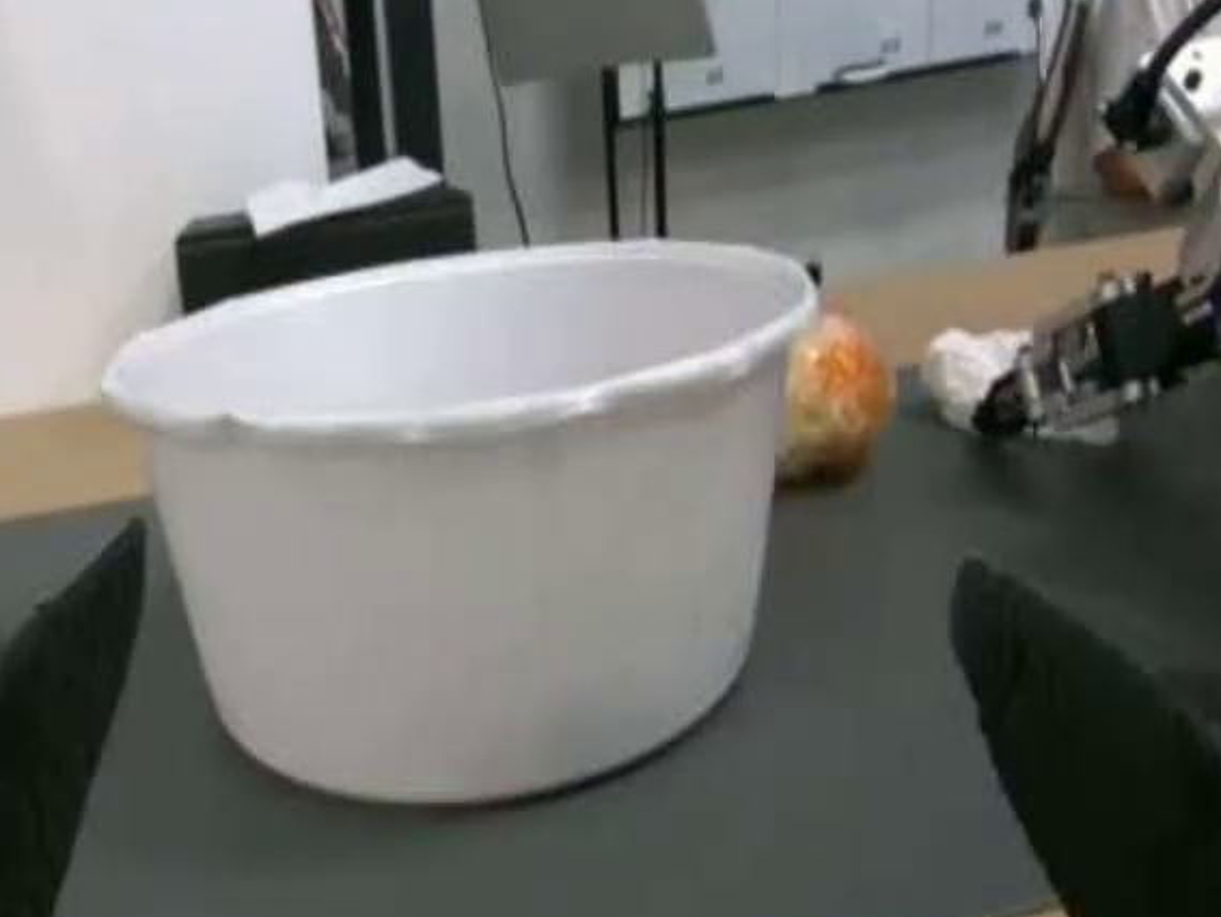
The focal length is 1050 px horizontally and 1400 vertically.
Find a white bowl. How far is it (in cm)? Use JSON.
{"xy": [467, 486], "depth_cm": 25.4}
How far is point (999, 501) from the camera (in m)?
0.451
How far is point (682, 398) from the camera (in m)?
0.266
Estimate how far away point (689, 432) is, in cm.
27.4
